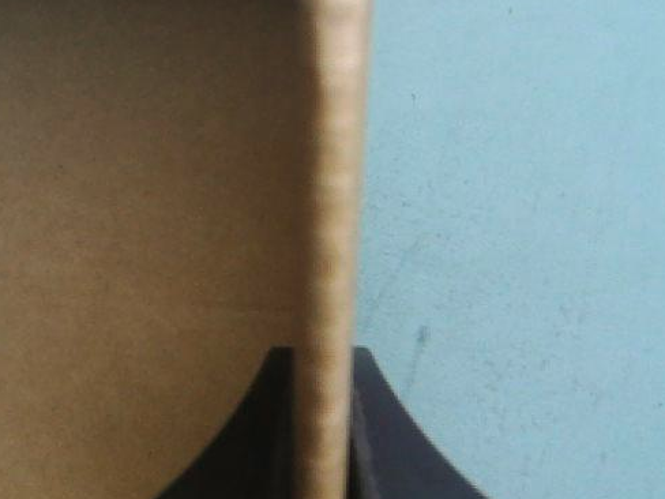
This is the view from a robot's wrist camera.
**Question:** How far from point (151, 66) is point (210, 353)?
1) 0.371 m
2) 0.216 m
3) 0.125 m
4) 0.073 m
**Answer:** 4

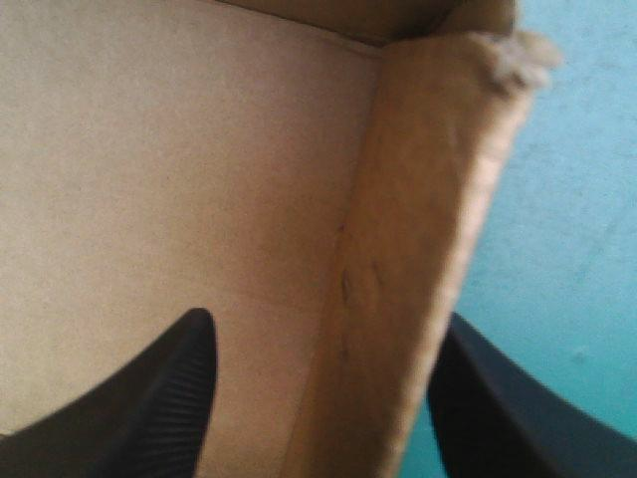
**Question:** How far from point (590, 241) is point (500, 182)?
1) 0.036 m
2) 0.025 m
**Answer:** 1

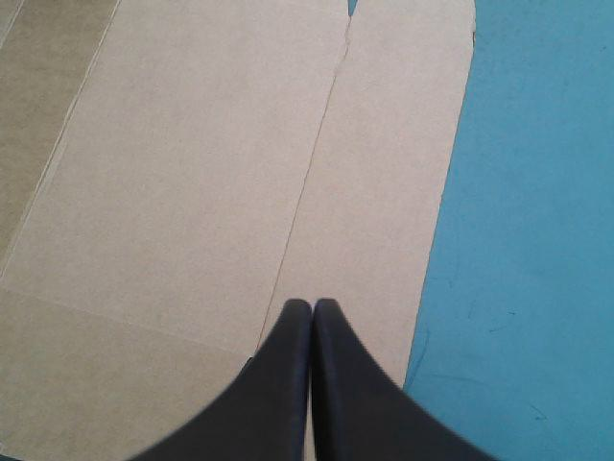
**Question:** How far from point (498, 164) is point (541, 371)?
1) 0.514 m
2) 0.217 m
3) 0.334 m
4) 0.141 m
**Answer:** 4

